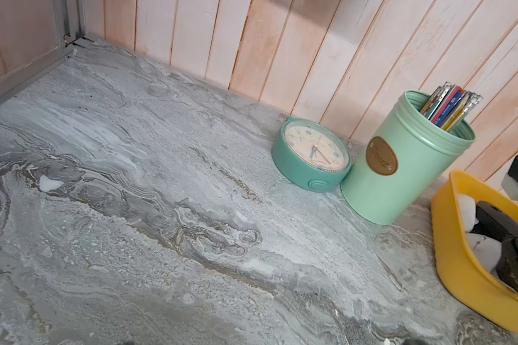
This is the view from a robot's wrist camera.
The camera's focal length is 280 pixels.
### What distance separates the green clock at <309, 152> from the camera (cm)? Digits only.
41.8

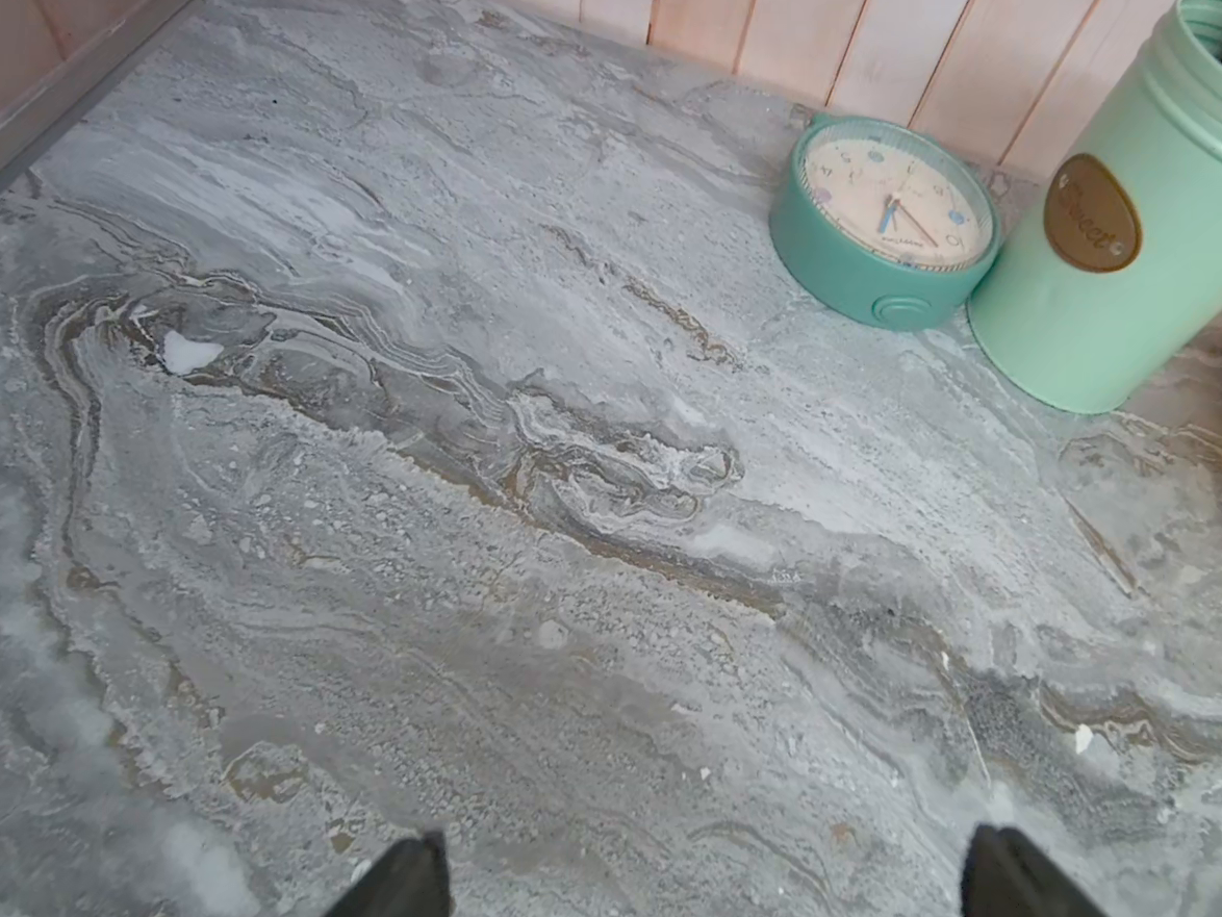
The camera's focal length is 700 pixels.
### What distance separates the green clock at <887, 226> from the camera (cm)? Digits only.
36.4

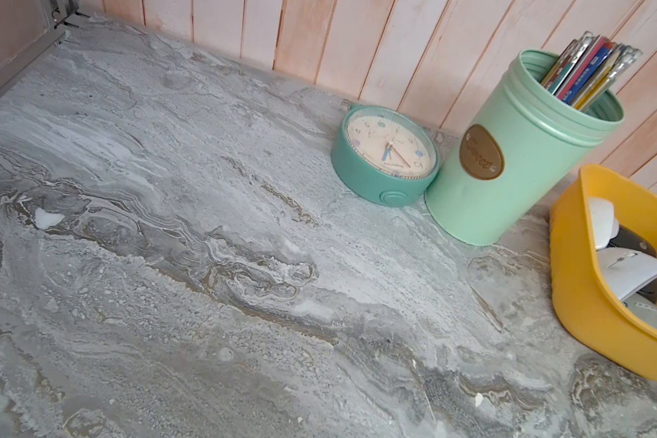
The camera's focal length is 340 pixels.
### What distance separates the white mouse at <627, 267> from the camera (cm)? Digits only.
34.0

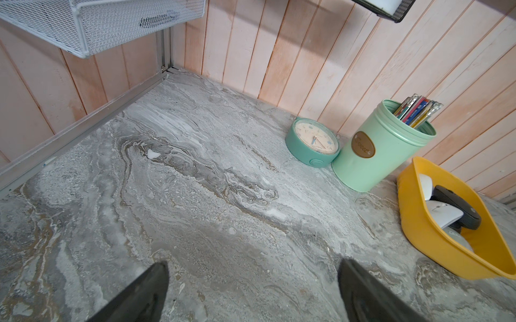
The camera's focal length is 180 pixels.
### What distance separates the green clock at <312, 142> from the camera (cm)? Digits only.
40.0

